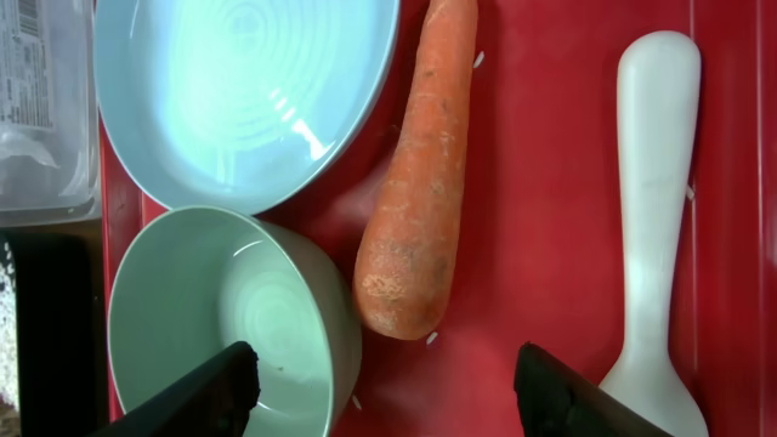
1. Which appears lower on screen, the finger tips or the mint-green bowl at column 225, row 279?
The finger tips
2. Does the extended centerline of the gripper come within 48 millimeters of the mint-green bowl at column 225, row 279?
No
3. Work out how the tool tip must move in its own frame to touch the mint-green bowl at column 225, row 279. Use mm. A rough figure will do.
Left: 81 millimeters, down: 40 millimeters and forward: 96 millimeters
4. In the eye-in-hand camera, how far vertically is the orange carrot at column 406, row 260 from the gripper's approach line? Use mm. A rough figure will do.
Up: 3 millimeters
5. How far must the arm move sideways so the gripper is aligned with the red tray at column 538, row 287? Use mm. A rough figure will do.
Right: 57 millimeters
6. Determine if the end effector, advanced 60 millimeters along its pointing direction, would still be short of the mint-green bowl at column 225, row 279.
Yes
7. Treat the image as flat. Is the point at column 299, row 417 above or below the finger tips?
Below
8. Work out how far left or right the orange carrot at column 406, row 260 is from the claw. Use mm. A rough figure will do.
Right: 7 millimeters
